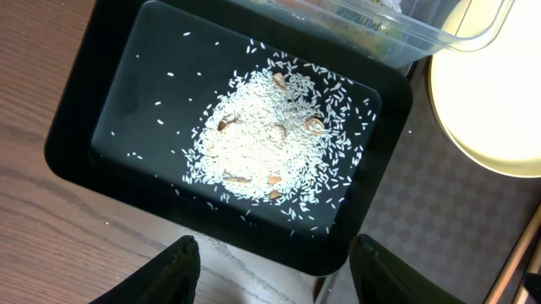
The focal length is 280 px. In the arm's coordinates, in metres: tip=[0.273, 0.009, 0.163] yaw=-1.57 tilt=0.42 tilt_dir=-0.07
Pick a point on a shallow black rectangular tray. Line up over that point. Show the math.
Shallow black rectangular tray: pixel (79, 150)
Spot straight below the gripper: (265, 181)
Gap right in the image ≈ -0.174 m
Gap up in the image ≈ 0.029 m
Image right, in the arm's axes = (cos(yaw), sin(yaw)) = (cos(-1.57), sin(-1.57)) = (0.001, -1.000)
Image up, in the arm's axes = (-sin(yaw), cos(yaw)) = (1.000, 0.001)
Move = gap right × image right + gap up × image up = -0.174 × (0.001, -1.000) + 0.029 × (1.000, 0.001) = (0.029, 0.174) m
Target = tip + move = (0.273, 0.009) + (0.029, 0.174) = (0.302, 0.183) m
Length of the move = √(0.029² + 0.174²) = 0.176 m
Lined up to begin with (within 0.02 m)? 0.176 ≥ 0.02, so no
